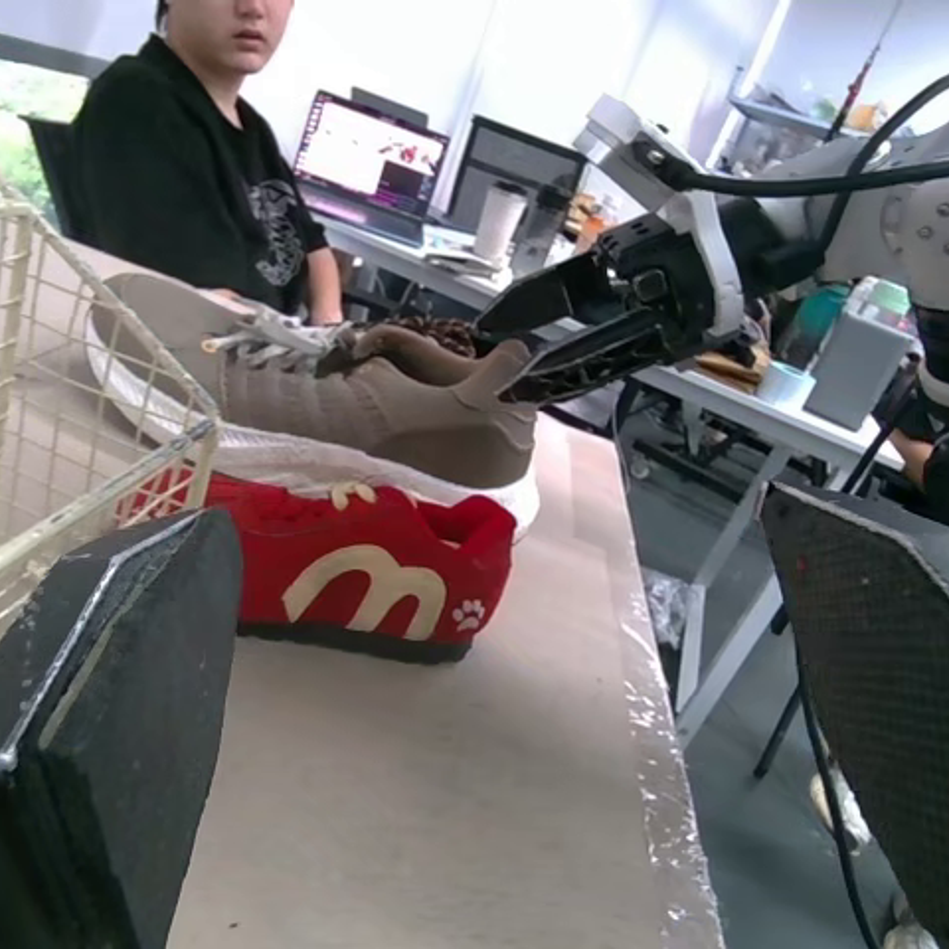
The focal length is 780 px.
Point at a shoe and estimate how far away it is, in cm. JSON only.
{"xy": [358, 568], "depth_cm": 29.3}
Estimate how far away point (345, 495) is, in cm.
30.4
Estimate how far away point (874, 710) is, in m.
0.076
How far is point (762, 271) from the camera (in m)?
0.336
